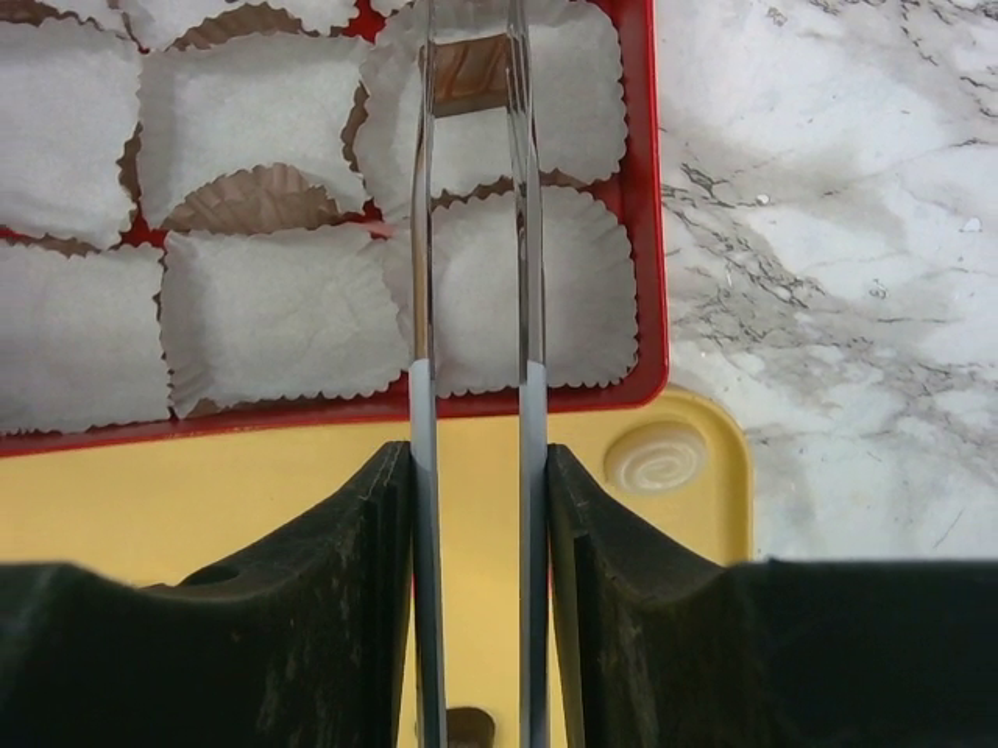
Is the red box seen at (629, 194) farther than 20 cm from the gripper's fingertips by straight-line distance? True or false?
false
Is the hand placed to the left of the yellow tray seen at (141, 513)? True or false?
false
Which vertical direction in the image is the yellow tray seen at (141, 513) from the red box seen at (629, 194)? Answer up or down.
down
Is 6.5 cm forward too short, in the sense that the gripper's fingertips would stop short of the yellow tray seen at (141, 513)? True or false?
false
